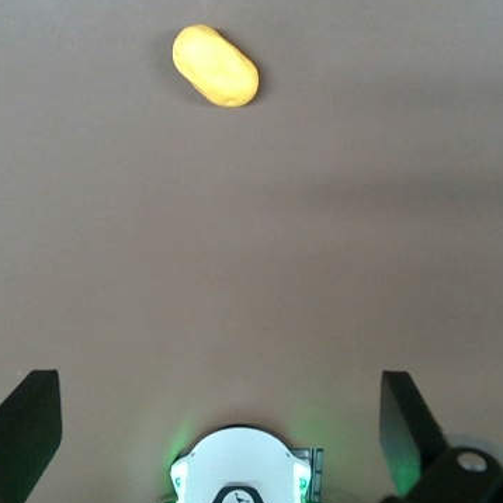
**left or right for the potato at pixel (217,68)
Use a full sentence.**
Measured against the claw, the potato at pixel (217,68) lies left.

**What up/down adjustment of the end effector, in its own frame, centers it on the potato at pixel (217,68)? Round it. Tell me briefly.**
Move the gripper 15 cm up.

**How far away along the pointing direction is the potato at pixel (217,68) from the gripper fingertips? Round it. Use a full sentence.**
The axial distance from the jaws to the potato at pixel (217,68) is 35 cm.

